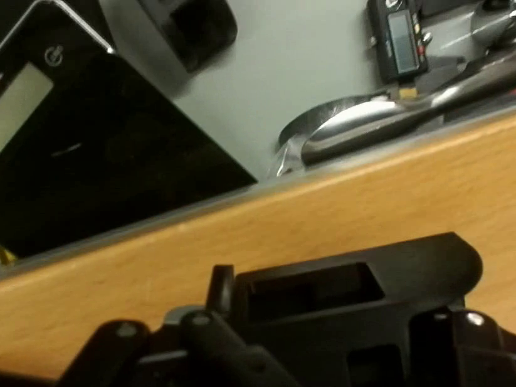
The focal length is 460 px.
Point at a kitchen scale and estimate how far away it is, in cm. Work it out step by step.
Pixel: (63, 151)
Edges: (3, 246), (150, 84)
Apparent size = √((150 − 3)² + (246 − 84)²) = 219 px
True size ≈ 14.8 cm
Depth = focal length × true size / apparent size = 460 × 14.8 / 219 = 31.1 cm
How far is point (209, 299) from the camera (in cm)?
13.8
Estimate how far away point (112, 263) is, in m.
0.208
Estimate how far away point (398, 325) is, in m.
0.129
